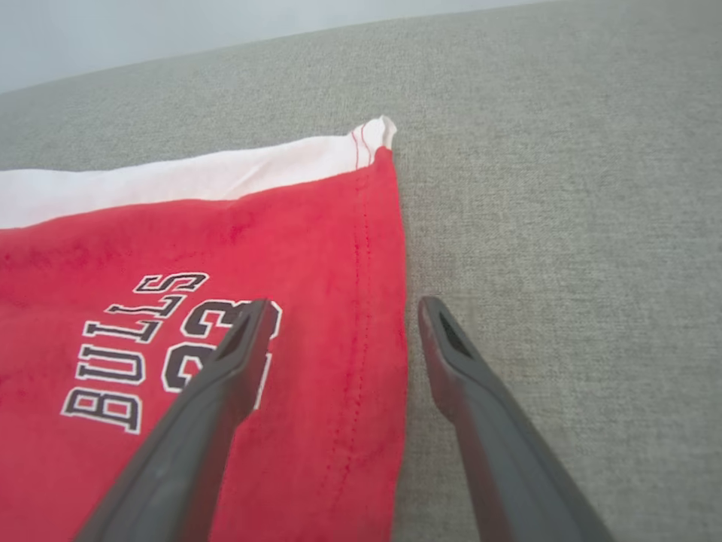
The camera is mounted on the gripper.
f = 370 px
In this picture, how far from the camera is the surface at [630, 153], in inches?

6.1 inches

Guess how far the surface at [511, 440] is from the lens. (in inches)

2.6 inches

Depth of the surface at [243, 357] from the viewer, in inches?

3.4 inches

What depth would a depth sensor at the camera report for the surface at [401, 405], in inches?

4.4 inches

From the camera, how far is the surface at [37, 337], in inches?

5.2 inches

